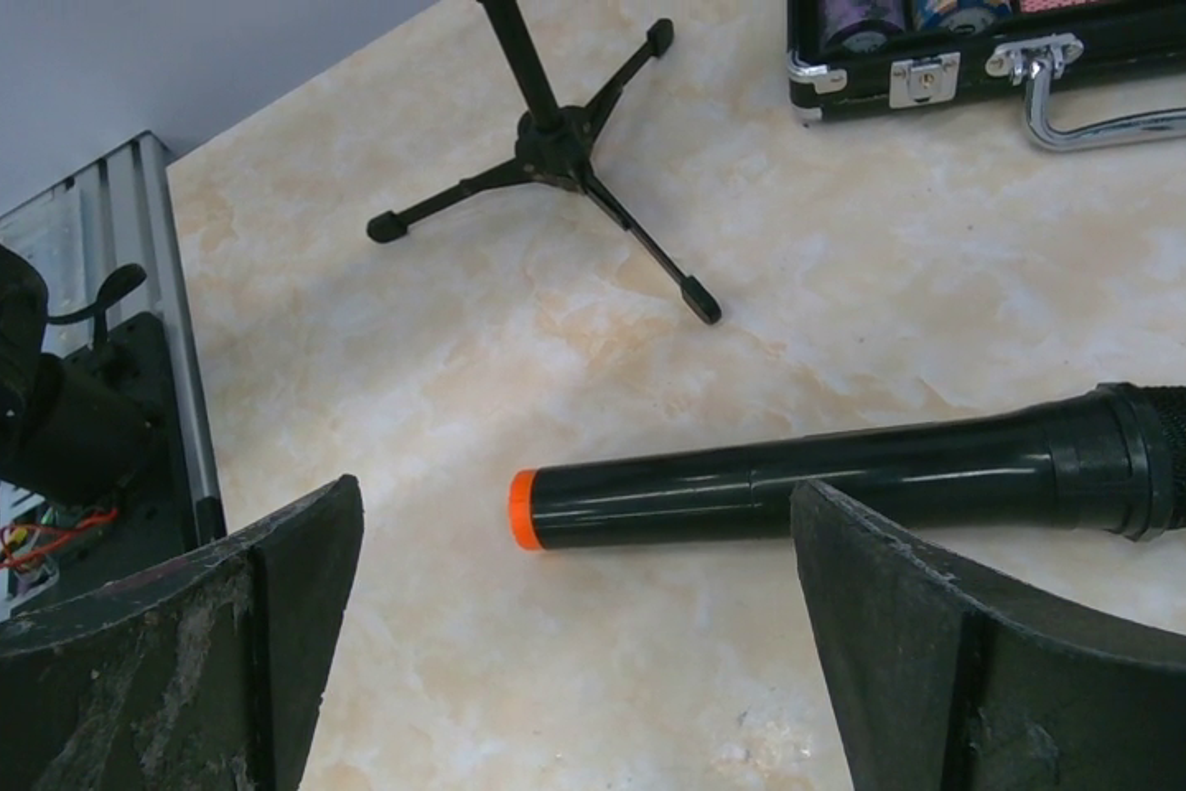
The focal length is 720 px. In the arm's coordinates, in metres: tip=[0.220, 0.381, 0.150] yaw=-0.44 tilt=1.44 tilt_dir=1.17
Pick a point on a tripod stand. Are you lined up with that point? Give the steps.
Tripod stand: at (557, 131)
Spot straight below the gripper: (683, 648)
Offset right in the image ≈ -0.038 m
Offset up in the image ≈ 0.241 m
Image right, in the arm's axes = (cos(yaw), sin(yaw)) = (cos(-0.44), sin(-0.44)) = (0.905, -0.426)
Image up, in the arm's axes = (-sin(yaw), cos(yaw)) = (0.426, 0.905)
Move = offset right × image right + offset up × image up = -0.038 × (0.905, -0.426) + 0.241 × (0.426, 0.905) = (0.068, 0.234) m
Goal = tip + move = (0.220, 0.381) + (0.068, 0.234) = (0.288, 0.615) m
Length of the move = √(0.068² + 0.234²) = 0.244 m
Lined up (within 0.02 m)? 0.244 ≥ 0.02, so no
